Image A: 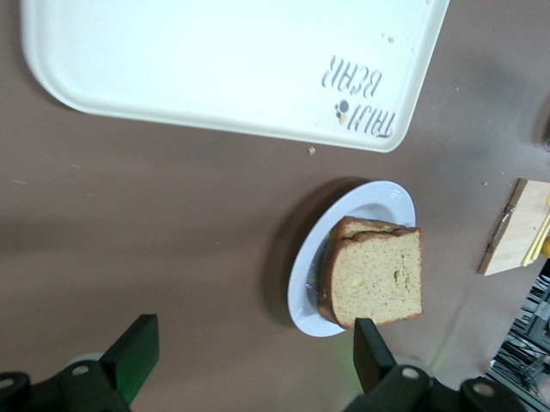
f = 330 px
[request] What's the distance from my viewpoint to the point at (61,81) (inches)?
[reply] 8.2 inches
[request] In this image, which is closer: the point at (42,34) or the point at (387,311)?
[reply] the point at (42,34)
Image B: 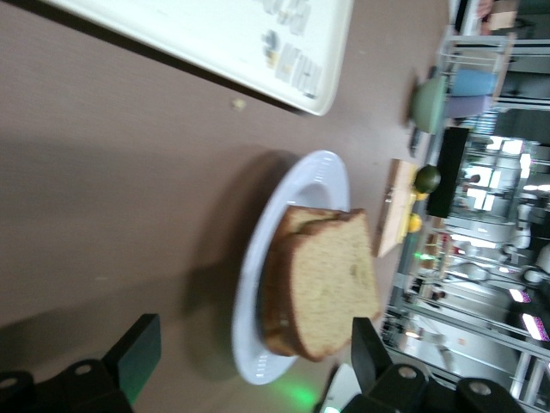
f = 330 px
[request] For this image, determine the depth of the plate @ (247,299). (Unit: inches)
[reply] 9.2 inches
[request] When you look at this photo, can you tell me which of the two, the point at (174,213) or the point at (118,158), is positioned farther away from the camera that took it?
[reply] the point at (174,213)
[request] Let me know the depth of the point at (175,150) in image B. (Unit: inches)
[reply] 7.4 inches
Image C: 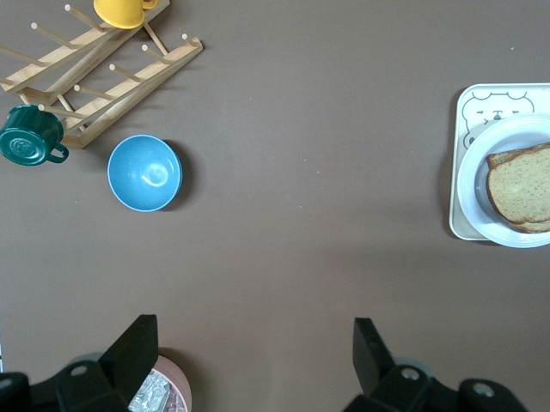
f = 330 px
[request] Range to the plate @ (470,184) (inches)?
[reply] 21.8 inches
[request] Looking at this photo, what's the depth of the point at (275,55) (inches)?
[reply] 23.3 inches
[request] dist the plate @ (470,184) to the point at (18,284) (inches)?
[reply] 35.4 inches
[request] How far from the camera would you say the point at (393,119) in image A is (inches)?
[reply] 16.0 inches
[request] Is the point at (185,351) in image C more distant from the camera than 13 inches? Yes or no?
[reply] yes
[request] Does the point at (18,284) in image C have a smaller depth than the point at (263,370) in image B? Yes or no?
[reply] no
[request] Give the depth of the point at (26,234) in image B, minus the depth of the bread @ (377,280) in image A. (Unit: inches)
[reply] -10.2 inches
